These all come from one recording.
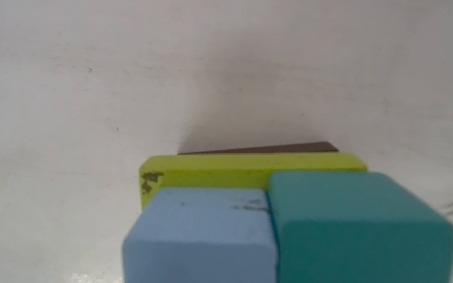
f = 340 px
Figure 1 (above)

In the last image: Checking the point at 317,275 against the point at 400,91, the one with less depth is the point at 317,275.
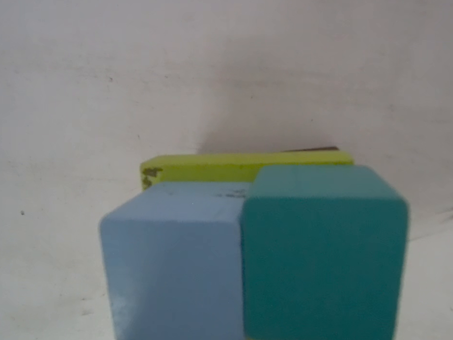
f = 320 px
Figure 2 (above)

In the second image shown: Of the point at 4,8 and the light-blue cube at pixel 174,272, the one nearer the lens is the light-blue cube at pixel 174,272.
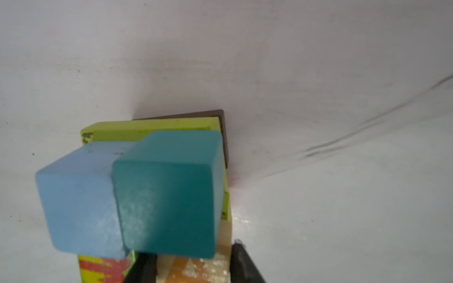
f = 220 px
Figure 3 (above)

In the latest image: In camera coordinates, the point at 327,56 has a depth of 11.9cm.
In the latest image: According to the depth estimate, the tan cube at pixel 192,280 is 9.2cm from the camera.
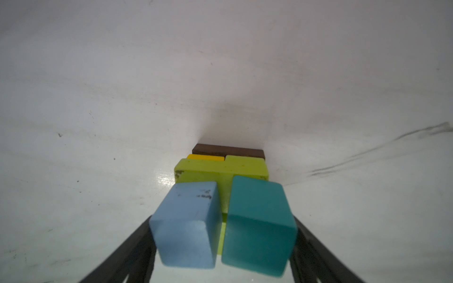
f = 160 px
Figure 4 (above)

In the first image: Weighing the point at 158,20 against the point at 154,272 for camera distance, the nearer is the point at 154,272.
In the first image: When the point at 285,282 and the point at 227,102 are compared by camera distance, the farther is the point at 227,102.
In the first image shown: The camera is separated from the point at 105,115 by 13.4cm.
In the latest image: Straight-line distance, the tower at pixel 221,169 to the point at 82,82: 14.7cm.
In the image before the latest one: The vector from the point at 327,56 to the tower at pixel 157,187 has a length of 10.4cm.
